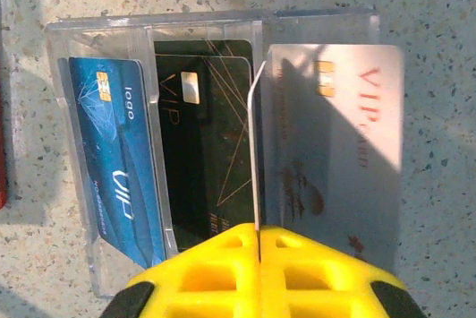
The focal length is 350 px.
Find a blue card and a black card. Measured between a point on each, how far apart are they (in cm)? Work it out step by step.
Blue card: pixel (115, 154), depth ≈ 13.5 cm
Black card: pixel (205, 145), depth ≈ 11.9 cm
Difference across the image ≈ 3.7 cm
Depth difference = 13.5 - 11.9 = 1.6 cm
Straight-line distance = sqrt(difference across the image^2 + depth difference^2) = sqrt(3.7^2 + 1.6^2) = 4.0 cm
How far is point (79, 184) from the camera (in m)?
0.163
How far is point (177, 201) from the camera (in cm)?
13.0
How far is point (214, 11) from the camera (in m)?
0.154
